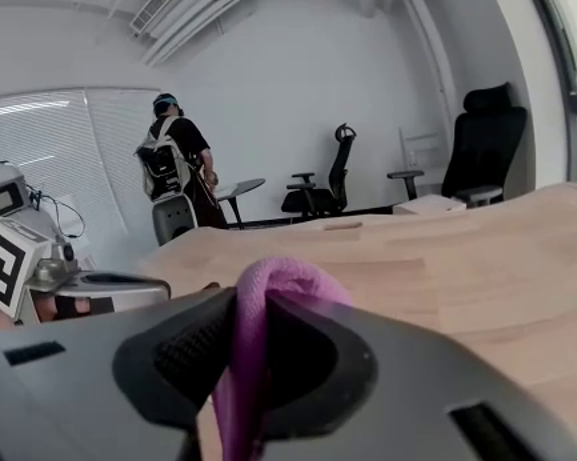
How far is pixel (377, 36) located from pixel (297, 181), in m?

1.717m

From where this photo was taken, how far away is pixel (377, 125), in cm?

176.1cm

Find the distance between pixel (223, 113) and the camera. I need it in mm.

2206mm

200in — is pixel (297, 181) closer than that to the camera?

Yes

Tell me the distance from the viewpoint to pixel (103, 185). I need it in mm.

1606mm

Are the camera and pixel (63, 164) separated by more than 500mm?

Yes

